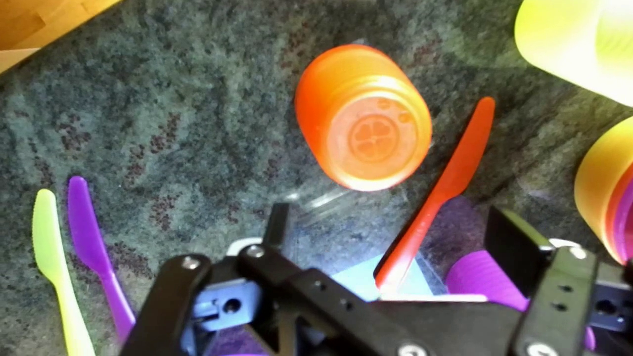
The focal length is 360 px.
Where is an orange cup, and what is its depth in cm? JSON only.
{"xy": [363, 115], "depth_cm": 16.4}
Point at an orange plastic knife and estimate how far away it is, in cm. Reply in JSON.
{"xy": [458, 173], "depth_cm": 27.1}
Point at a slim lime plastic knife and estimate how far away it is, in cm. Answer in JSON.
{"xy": [47, 236], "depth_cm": 27.3}
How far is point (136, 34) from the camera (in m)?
0.224
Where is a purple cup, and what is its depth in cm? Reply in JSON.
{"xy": [475, 277], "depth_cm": 26.9}
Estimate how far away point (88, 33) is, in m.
0.223
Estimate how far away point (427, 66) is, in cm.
23.9
